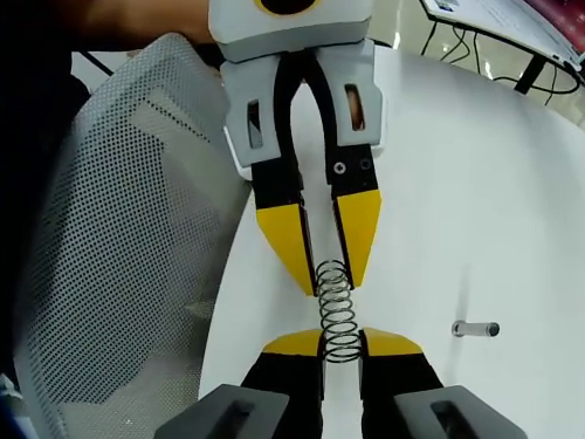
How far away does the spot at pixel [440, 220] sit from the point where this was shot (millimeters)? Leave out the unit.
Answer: 219
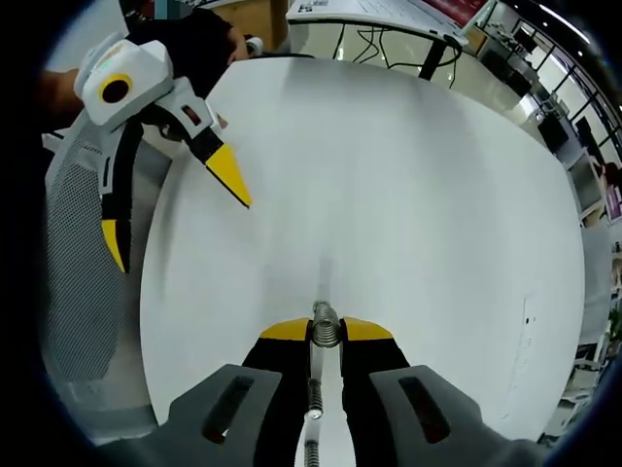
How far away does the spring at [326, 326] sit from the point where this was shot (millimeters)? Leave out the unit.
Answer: 108
